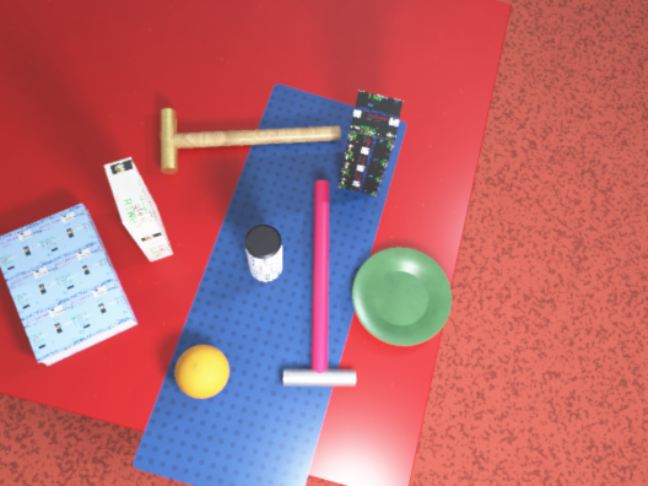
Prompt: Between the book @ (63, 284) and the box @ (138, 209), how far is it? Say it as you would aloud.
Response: Twenty-one centimetres

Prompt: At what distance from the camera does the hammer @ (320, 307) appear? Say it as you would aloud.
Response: Ninety-nine centimetres

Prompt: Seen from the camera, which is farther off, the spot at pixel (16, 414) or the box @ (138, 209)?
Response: The spot at pixel (16, 414)

